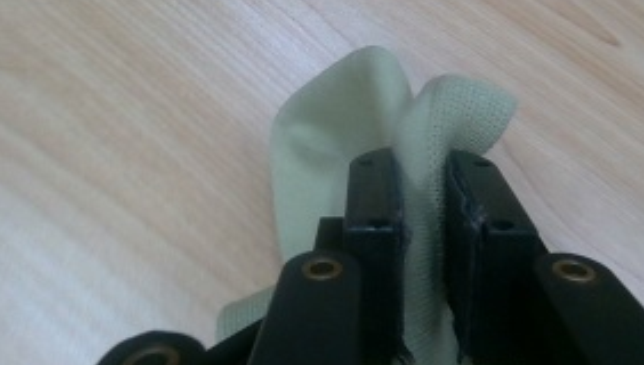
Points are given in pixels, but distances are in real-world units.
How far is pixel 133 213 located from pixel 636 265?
0.535ft

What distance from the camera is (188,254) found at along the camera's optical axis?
15.7 centimetres

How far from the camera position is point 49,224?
160 mm

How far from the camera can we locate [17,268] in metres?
0.156

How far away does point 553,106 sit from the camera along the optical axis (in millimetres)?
170

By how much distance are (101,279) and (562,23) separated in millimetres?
182

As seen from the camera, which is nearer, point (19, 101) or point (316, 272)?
point (316, 272)

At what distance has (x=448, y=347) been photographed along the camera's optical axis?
0.088m

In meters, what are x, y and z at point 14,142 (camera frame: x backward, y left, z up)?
(-0.166, 0.097, 0.013)

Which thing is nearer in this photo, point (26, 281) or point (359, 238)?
point (359, 238)

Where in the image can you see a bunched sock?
[343, 138]

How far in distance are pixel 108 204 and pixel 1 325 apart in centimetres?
4.4

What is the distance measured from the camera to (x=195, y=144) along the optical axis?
0.544ft

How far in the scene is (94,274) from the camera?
0.156m

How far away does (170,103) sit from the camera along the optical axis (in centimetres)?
17.0

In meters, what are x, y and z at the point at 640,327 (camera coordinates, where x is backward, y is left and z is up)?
(-0.056, -0.038, -0.017)

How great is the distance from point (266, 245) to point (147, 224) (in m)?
0.037

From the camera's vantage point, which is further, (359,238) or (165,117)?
(165,117)
